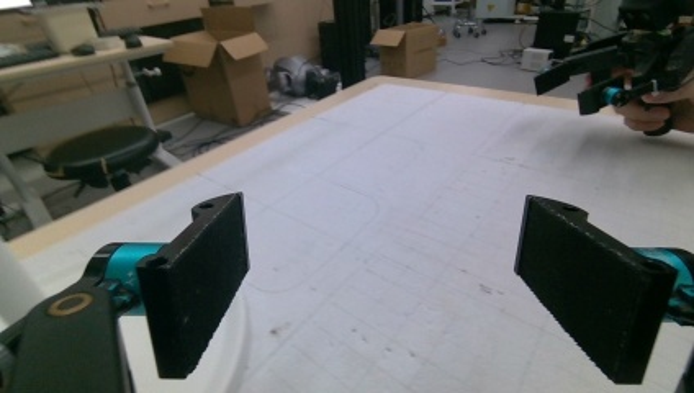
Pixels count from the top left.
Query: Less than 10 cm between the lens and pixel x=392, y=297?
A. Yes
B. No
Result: B
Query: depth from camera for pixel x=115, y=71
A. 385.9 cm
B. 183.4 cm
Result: B
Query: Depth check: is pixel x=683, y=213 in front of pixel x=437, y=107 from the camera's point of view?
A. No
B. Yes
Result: B
